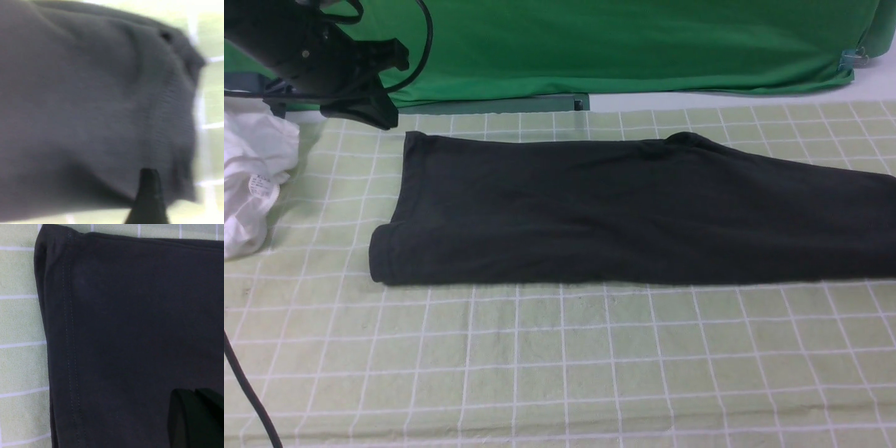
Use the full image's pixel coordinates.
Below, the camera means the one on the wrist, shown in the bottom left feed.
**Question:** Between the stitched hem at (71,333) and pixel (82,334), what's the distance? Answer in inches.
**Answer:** 0.4

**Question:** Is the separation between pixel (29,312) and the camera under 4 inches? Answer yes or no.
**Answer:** no

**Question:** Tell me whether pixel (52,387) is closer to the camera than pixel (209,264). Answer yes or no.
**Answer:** yes

